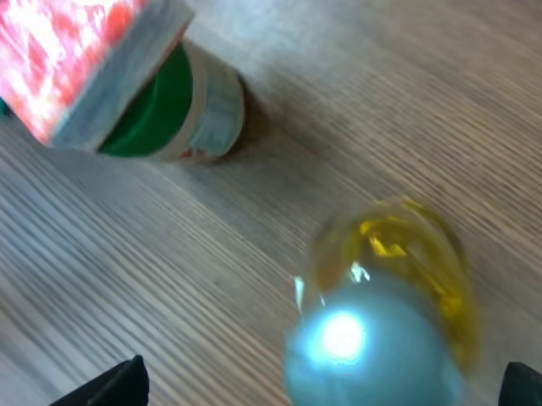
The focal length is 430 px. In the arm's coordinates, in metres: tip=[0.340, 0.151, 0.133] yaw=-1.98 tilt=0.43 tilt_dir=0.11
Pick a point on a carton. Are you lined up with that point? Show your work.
Carton: at (69, 56)
Going straight down, the gripper lands at: (384, 274)
Error right in the picture ≈ -0.100 m
Error up in the picture ≈ 0.091 m
Picture right, in the arm's axes = (cos(yaw), sin(yaw)) = (cos(-1.98), sin(-1.98)) = (-0.398, -0.917)
Picture up, in the arm's axes = (-sin(yaw), cos(yaw)) = (0.917, -0.398)
Move = error right × picture right + error up × picture up = -0.100 × (-0.398, -0.917) + 0.091 × (0.917, -0.398) = (0.123, 0.055) m
New position = tip + move = (0.340, 0.151) + (0.123, 0.055) = (0.463, 0.206) m
Distance to move = √(0.123² + 0.055²) = 0.135 m
Lined up (within 0.02 m)? 0.135 ≥ 0.02, so no
